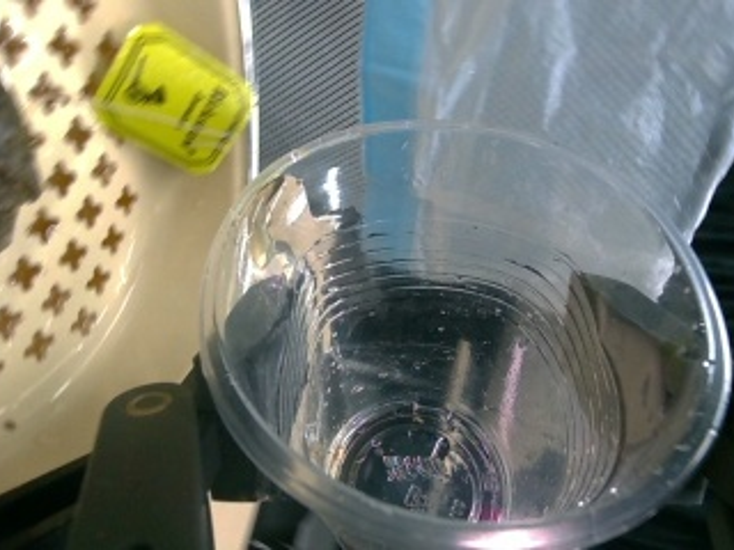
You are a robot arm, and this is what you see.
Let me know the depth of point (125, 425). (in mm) Roughly 66 mm.
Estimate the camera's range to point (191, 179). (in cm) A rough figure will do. Roughly 14 cm.
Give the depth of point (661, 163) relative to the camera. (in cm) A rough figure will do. Roughly 18 cm.
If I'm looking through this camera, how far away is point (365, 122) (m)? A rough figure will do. Roughly 0.21 m.
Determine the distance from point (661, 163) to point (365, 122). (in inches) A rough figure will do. Roughly 5 in.
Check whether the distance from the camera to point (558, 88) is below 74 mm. Nope.
